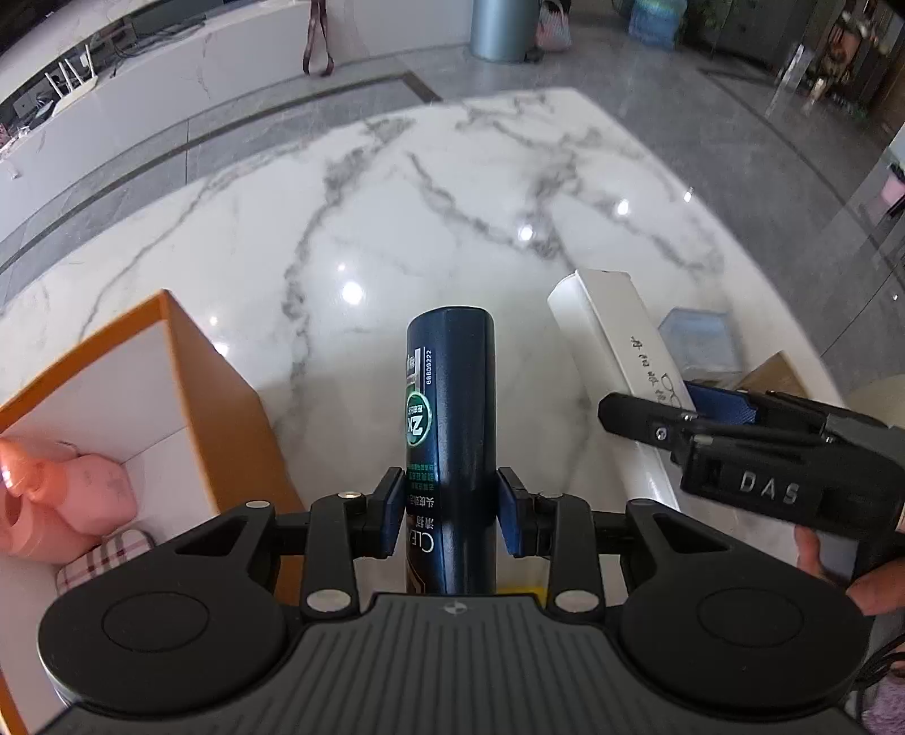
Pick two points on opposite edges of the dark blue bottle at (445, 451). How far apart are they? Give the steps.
Actual size ≈ 2.8 cm
Opposite edges: (406, 451), (495, 451)
Size in the image = 495 - 406 = 89 px
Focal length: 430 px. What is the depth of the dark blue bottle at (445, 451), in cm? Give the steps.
Distance from the camera = focal length * actual size / size in the image = 430 * 2.8 / 89 = 13.5 cm
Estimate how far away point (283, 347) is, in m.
0.260
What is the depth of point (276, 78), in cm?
106.9
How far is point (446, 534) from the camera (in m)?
0.123
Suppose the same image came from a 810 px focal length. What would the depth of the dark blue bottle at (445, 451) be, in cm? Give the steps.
Distance from the camera = focal length * actual size / size in the image = 810 * 2.8 / 89 = 25.5 cm
